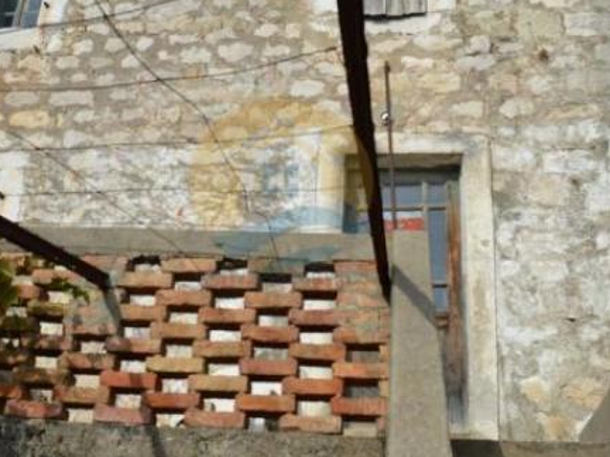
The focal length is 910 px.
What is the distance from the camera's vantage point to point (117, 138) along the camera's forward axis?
6.53m

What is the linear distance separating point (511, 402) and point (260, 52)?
3056mm

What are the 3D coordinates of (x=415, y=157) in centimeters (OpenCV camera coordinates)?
(75, -49, 622)

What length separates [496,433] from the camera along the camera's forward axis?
5359mm

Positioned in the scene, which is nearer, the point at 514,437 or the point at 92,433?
the point at 92,433

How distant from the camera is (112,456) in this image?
3372mm

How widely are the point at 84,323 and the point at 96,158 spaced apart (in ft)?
9.67

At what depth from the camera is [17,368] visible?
3.64 m

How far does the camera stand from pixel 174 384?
3623 millimetres

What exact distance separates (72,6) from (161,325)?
14.0 ft

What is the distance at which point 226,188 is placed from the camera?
6.26 metres

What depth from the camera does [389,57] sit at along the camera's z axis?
21.5 ft

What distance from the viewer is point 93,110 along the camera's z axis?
6.67m

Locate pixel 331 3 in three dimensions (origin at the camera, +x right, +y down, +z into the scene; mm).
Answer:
(195, -1687, 6791)

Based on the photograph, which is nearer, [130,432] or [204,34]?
[130,432]

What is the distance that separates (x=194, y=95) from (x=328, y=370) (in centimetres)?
353

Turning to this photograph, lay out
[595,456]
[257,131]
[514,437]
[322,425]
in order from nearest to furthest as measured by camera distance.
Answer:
[322,425] < [595,456] < [514,437] < [257,131]

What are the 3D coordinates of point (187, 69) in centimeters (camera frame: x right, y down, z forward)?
(-88, -118, 674)

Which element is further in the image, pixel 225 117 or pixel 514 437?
pixel 225 117

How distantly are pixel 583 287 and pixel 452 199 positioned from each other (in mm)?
1050

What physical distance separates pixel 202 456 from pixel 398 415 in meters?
0.83

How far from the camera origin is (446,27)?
6.57 m

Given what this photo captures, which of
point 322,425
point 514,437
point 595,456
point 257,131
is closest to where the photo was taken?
point 322,425
